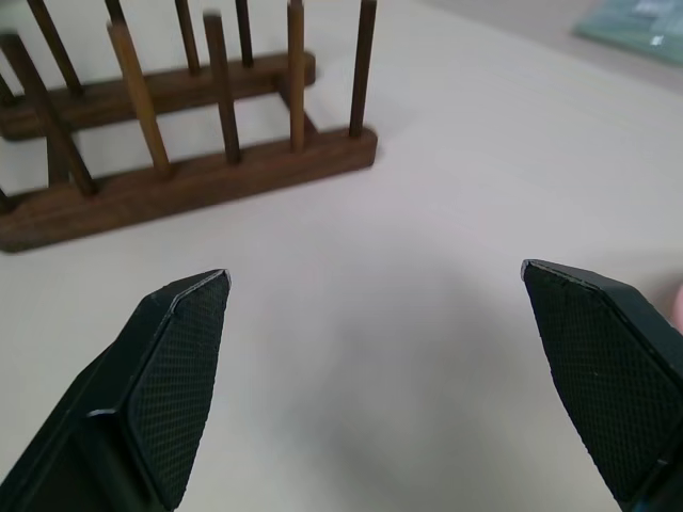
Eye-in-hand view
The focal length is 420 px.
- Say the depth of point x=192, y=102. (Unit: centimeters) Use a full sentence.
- The range from the camera to point x=192, y=102 is 29.8 centimeters.
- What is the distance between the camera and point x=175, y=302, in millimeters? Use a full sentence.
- Measured from the camera, point x=175, y=302 is 75 millimeters away.
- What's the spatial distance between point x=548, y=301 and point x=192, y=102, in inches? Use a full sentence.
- The Euclidean distance from point x=548, y=301 to point x=192, y=102 measures 11.0 inches.
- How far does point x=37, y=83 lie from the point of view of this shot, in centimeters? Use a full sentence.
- The range from the camera to point x=37, y=83 is 16.9 centimeters.
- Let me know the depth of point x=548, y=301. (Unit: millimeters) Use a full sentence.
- Seen from the camera, point x=548, y=301 lies at a depth of 92 millimeters.
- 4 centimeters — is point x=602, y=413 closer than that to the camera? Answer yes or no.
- No.
